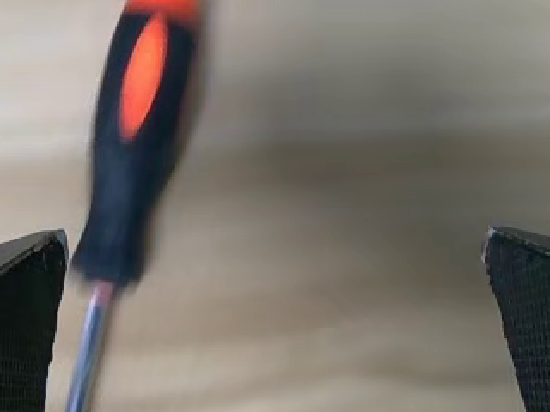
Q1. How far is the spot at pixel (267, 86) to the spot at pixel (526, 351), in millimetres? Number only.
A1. 134

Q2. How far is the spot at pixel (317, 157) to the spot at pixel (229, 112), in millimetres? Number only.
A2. 30

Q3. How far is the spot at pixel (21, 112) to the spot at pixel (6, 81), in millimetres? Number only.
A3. 12

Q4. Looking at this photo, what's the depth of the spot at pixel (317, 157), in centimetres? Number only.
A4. 20.7

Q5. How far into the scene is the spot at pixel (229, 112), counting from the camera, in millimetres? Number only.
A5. 209

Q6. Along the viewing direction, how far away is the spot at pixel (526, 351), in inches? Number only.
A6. 3.8

